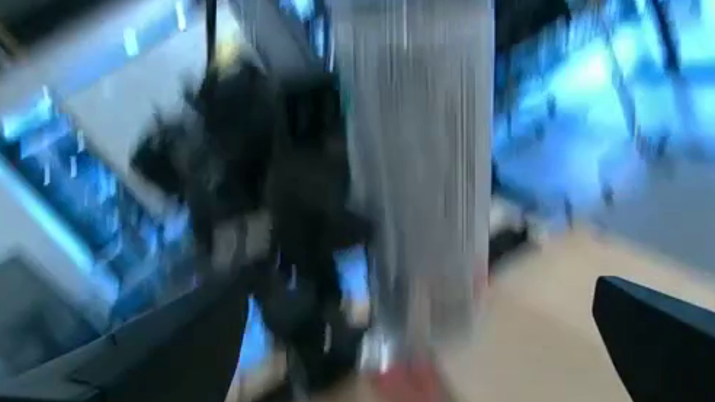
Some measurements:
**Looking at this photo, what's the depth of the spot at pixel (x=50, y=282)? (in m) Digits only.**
2.95

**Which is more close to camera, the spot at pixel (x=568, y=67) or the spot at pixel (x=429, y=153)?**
spot at pixel (x=429, y=153)

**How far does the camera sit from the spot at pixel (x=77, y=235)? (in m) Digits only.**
3.44

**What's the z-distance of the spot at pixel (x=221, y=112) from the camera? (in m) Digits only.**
0.32

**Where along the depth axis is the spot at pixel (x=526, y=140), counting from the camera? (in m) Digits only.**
3.18

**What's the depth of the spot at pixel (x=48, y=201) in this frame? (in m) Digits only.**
3.37

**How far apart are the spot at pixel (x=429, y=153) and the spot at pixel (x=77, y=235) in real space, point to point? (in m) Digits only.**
3.83

